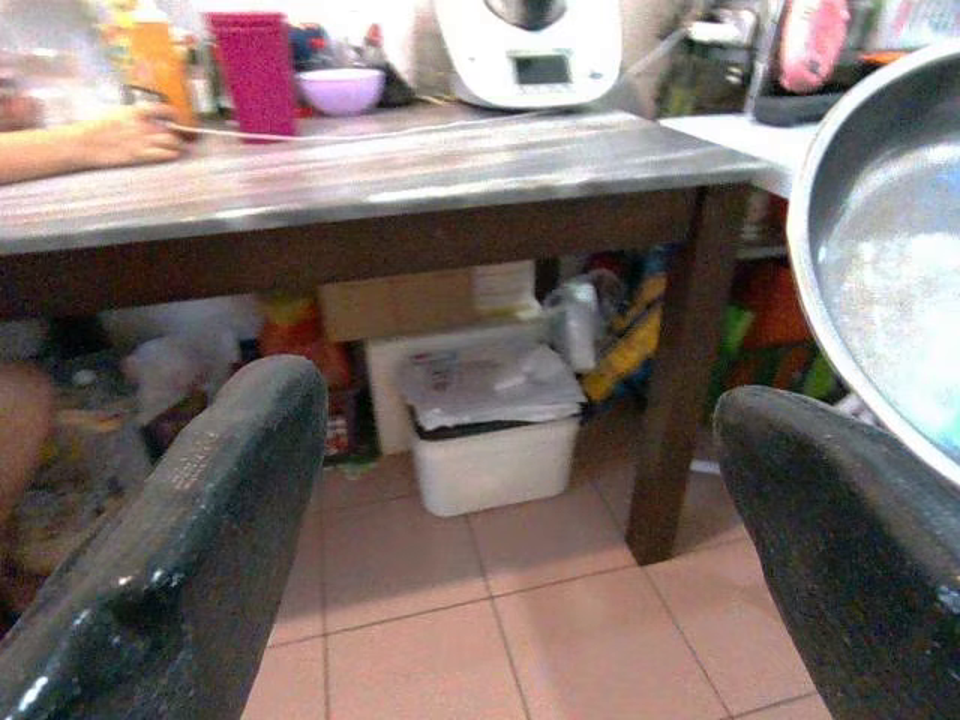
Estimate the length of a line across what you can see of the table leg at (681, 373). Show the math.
Real size: about 7.6 cm
Edges: (655, 368), (708, 378)
Size in pixels = sqrt((708 - 655)^2 + (378 - 368)^2) = 54 px
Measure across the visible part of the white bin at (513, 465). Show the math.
Real size: about 29.1 cm
Edges: (417, 477), (570, 459)
Size in pixels = sqrt((570 - 417)^2 + (477 - 459)^2) = 154 px
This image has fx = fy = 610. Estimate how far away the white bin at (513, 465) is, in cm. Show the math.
Distance = focal length * real size / size in pixels = 610 * 29.1 / 154 = 115.3 cm
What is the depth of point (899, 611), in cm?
6.2
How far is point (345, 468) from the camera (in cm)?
128.2
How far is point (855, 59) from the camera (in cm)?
97.2
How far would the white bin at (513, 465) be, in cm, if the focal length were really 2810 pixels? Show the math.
Distance = focal length * real size / size in pixels = 2810 * 29.1 / 154 = 531.0 cm
